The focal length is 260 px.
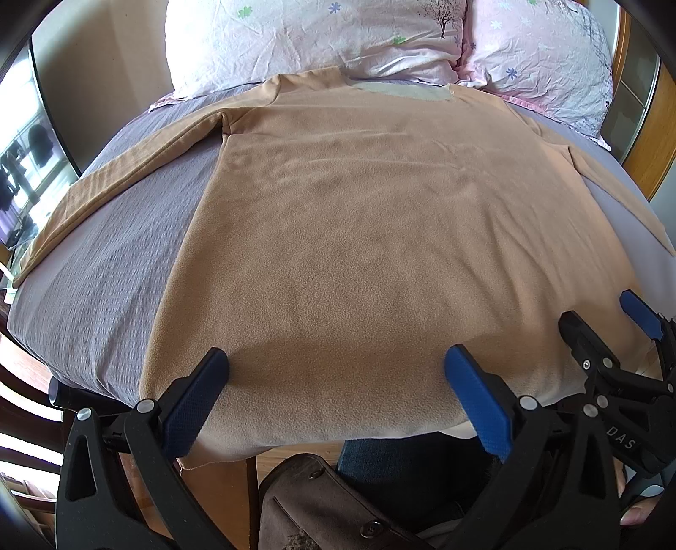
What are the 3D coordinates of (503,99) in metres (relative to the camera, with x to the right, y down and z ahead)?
(0.340, -0.358, 0.357)

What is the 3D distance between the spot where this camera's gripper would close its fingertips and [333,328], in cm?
1.6

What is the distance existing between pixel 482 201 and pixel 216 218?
187 mm

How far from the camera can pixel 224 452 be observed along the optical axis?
98mm

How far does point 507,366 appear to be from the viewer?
0.103 metres

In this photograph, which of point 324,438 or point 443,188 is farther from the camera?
point 443,188

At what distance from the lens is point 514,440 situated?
0.050 m

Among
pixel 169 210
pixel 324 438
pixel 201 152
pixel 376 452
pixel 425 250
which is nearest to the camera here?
pixel 324 438

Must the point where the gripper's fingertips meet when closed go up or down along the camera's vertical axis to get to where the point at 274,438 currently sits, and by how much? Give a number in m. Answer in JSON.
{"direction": "down", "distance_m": 0.038}

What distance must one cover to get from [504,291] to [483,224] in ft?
0.167

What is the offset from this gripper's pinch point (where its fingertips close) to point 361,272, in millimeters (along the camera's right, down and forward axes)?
(13, -36, 4)

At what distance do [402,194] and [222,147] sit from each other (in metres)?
0.167

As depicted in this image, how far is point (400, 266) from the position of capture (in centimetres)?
13.6

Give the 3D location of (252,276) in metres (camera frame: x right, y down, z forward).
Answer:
(-0.044, 0.001, 0.134)

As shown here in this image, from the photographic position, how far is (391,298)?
0.415 ft

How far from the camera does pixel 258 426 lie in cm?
9.7

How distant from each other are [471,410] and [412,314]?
0.182ft

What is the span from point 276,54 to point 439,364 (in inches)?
17.12

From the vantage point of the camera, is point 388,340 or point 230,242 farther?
point 230,242

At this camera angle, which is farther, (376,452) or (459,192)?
(376,452)

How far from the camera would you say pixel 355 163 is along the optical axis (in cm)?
18.6

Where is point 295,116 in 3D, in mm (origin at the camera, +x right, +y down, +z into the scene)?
(-40, -158, 224)

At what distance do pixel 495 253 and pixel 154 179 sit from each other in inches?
11.62

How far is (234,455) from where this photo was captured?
0.100 metres

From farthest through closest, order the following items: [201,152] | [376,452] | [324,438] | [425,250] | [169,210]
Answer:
1. [376,452]
2. [201,152]
3. [169,210]
4. [425,250]
5. [324,438]

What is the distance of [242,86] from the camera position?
324mm

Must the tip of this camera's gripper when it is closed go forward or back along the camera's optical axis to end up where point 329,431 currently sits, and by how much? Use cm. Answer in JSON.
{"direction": "back", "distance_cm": 3.3}
